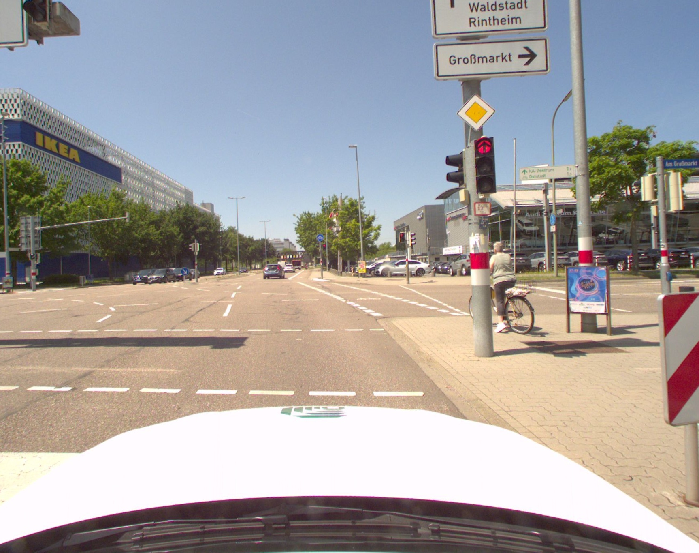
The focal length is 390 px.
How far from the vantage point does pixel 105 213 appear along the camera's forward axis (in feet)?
164

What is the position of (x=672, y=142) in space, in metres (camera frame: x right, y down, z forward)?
(15.29, -6.33, 20.28)

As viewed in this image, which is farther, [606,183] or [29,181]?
[29,181]

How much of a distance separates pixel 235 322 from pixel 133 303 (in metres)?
7.67

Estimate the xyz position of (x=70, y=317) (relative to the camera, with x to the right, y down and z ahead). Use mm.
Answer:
(-8181, 1203, 10750)

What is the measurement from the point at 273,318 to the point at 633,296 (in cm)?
1166

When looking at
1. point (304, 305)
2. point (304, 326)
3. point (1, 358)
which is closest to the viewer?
point (1, 358)

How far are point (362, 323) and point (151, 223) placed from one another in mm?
61325

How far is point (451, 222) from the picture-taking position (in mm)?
62704

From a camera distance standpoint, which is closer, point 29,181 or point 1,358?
point 1,358

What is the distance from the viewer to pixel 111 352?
246 inches

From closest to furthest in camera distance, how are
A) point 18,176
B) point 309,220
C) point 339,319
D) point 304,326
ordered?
point 304,326
point 339,319
point 18,176
point 309,220

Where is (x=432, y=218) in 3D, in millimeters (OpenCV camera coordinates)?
(15565, -10949, 76690)

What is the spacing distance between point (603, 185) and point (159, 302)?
70.5 feet

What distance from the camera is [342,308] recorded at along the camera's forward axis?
12.1 meters

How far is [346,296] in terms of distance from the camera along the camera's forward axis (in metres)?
15.9

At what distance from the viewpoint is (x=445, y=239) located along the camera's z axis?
76.9 m

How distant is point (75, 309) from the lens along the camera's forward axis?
12946 millimetres

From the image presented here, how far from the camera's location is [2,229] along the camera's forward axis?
38.3m

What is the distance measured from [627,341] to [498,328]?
1982 mm

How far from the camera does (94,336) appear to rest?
767 cm

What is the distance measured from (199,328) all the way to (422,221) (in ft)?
241
